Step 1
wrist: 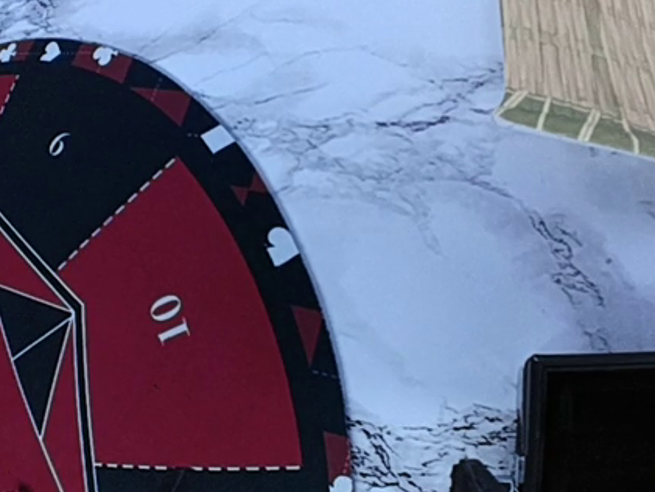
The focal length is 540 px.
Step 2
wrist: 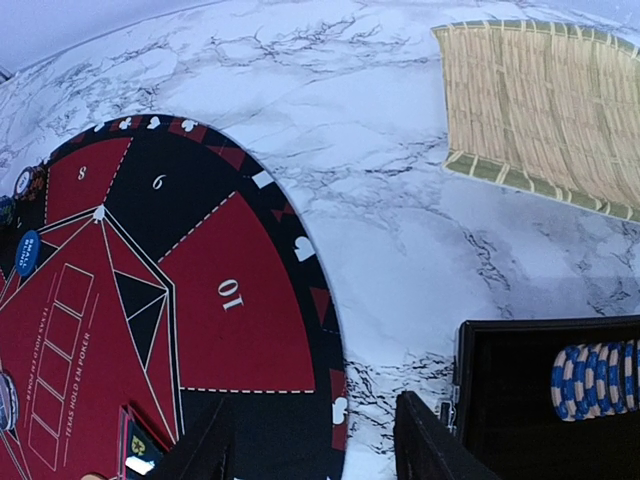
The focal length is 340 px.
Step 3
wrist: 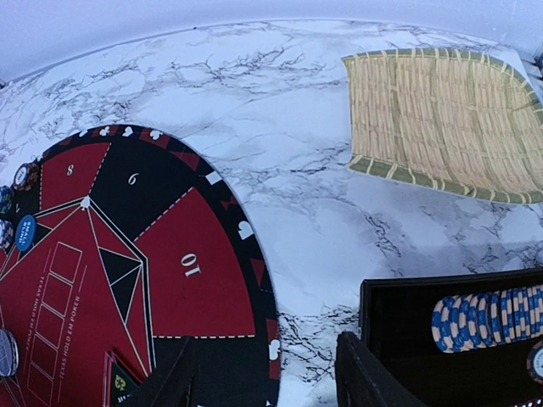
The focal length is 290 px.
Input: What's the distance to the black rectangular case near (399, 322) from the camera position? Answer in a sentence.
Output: The z-distance from the camera to the black rectangular case near (399, 322) is 0.16 m.
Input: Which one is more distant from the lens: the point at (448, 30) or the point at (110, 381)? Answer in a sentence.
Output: Comparing the point at (110, 381) and the point at (448, 30), the more distant object is the point at (448, 30).
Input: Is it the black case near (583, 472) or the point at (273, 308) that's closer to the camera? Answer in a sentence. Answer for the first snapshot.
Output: Between the black case near (583, 472) and the point at (273, 308), the one closer to the camera is the black case near (583, 472).
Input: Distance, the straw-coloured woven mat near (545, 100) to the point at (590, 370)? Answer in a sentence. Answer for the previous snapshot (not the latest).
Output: From the straw-coloured woven mat near (545, 100) to the point at (590, 370) it is 0.18 m.
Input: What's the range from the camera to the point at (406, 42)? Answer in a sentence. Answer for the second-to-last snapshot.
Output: Along the camera's viewing axis, the point at (406, 42) is 0.25 m out.
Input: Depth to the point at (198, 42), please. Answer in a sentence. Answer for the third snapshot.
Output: Looking through the camera, the point at (198, 42) is about 0.35 m away.
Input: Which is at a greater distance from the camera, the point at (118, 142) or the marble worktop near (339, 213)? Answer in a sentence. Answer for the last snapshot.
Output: Between the marble worktop near (339, 213) and the point at (118, 142), the one that lies farther from the camera is the point at (118, 142).
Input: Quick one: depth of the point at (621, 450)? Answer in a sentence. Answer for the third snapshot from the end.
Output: The distance between the lens and the point at (621, 450) is 0.14 m.
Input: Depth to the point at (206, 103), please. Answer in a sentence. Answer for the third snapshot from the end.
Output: Relative to the camera, the point at (206, 103) sits at a depth of 0.23 m.
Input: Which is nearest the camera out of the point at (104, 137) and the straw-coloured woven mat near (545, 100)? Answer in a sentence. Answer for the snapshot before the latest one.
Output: Of the point at (104, 137) and the straw-coloured woven mat near (545, 100), the camera is closer to the straw-coloured woven mat near (545, 100).
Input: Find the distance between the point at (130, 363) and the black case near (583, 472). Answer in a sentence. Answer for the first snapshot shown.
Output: The point at (130, 363) and the black case near (583, 472) sit about 0.17 m from each other.
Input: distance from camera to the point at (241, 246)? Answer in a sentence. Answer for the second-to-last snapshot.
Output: The range from the camera to the point at (241, 246) is 0.22 m.
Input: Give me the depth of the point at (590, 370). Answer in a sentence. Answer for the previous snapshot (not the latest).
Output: The point at (590, 370) lies at roughly 0.12 m from the camera.
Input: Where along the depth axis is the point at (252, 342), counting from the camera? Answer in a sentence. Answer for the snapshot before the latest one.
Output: The range from the camera to the point at (252, 342) is 0.20 m.
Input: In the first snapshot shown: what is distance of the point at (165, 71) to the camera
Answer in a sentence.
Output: In camera coordinates, the point at (165, 71) has a depth of 0.25 m.
